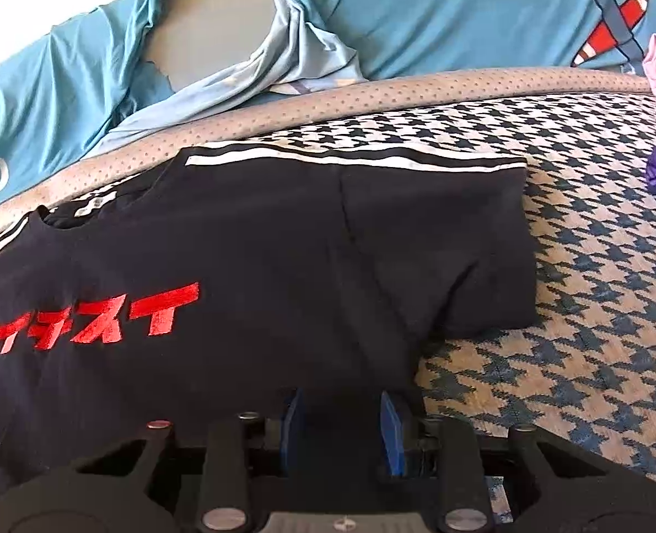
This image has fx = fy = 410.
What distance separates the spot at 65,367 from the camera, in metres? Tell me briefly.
The spot at 65,367 is at a depth of 0.200 m.
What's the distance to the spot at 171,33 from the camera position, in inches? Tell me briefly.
The depth of the spot at 171,33 is 12.8 in.
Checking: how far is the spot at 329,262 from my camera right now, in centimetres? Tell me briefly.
The spot at 329,262 is at a depth of 21.0 cm.
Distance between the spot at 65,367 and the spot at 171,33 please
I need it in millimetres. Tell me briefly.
Between the spot at 65,367 and the spot at 171,33, the distance is 306 mm.
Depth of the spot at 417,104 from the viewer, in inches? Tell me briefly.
The spot at 417,104 is at a depth of 13.8 in.
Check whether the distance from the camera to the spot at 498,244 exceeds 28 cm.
no
